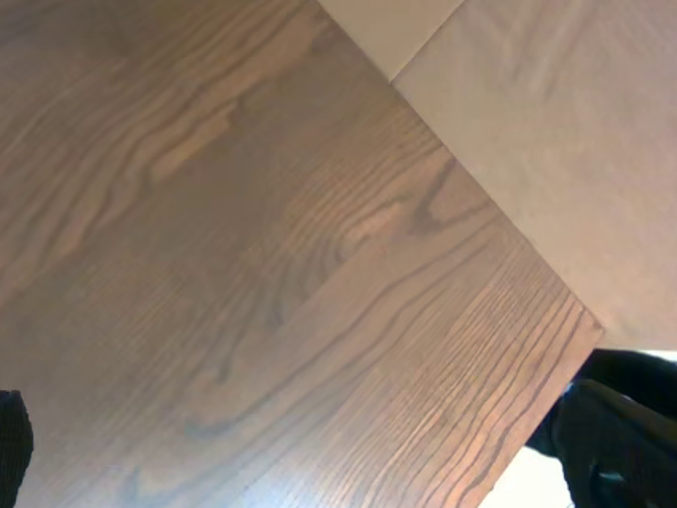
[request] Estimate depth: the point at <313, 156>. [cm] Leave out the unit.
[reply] 53.7
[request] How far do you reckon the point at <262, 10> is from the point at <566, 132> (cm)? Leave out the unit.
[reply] 33.0
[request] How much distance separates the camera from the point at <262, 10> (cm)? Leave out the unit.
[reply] 54.6
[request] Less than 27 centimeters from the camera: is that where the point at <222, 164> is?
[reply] no
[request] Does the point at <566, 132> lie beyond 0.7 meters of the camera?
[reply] no
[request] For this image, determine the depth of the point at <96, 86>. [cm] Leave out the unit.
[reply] 47.2
